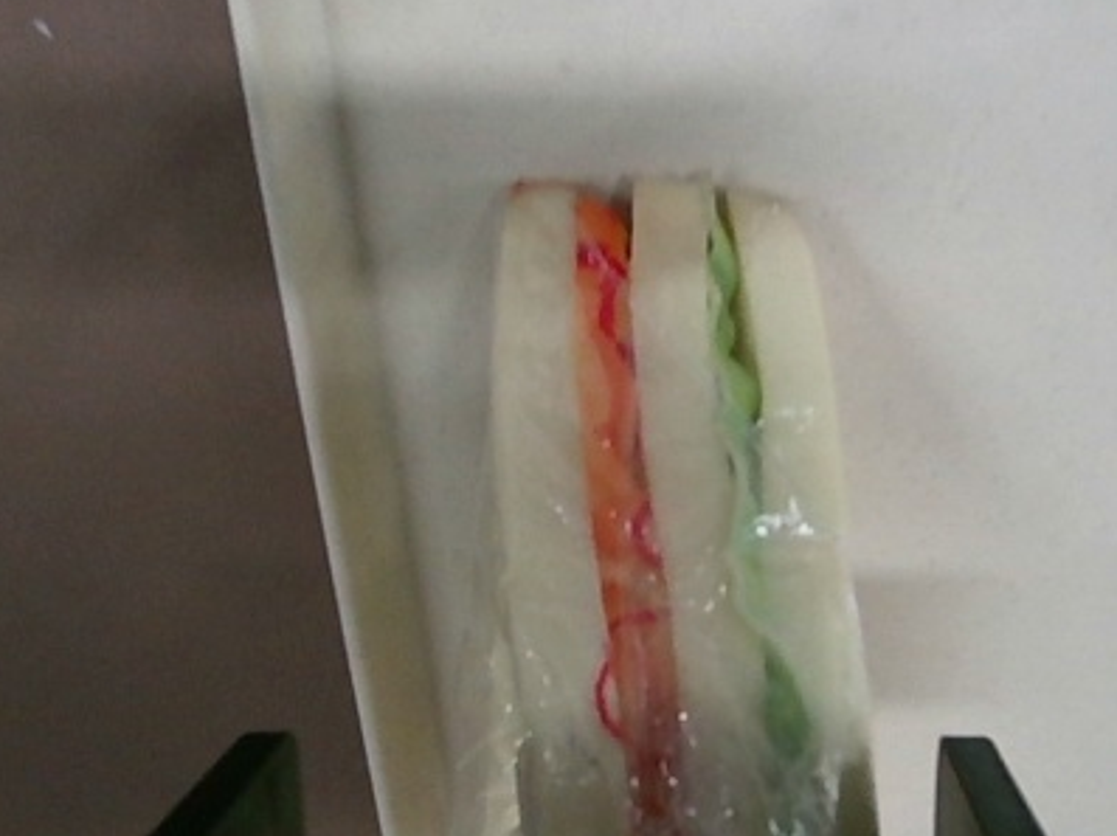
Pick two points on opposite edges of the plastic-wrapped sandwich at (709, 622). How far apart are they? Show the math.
Real span ≈ 4.7 cm
Edge pixels: (499, 622), (853, 622)
Span in the image = 853 - 499 = 354 px
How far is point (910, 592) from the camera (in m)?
0.207
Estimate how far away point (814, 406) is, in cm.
16.6
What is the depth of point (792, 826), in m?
0.134
